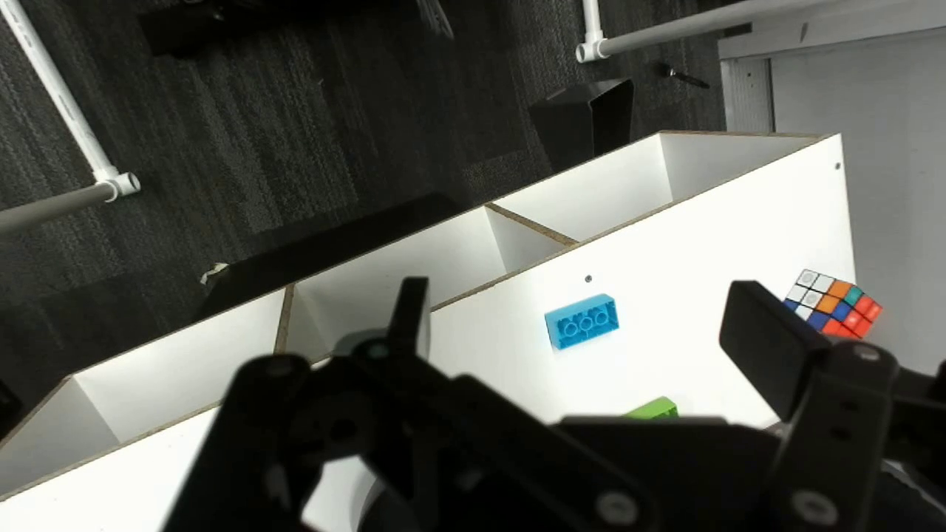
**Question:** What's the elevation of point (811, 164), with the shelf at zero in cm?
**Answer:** It's 0.0 cm up.

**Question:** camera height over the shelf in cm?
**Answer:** It's 45.6 cm up.

